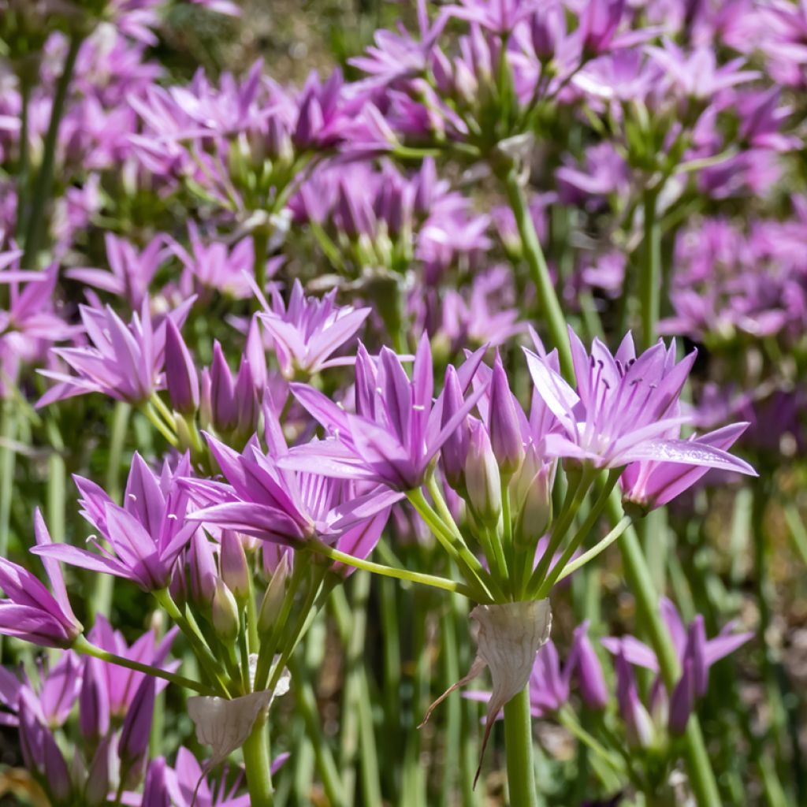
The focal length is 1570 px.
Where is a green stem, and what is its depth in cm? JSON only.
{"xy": [48, 156], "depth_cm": 38.9}
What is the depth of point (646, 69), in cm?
36.6
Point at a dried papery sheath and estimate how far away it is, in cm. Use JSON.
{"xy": [504, 652], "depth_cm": 20.2}
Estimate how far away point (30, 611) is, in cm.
20.8
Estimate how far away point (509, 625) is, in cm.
20.3
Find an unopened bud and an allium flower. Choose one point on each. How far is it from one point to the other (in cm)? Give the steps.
Unopened bud: pixel (459, 434), depth ≈ 21.0 cm
Allium flower: pixel (622, 407), depth ≈ 20.5 cm
Gap across the image ≈ 2.2 cm
Depth gap = 21.0 - 20.5 = 0.5 cm
Total distance = √(gap across the image² + depth gap²) = √(2.2² + 0.5²) = 2.3 cm
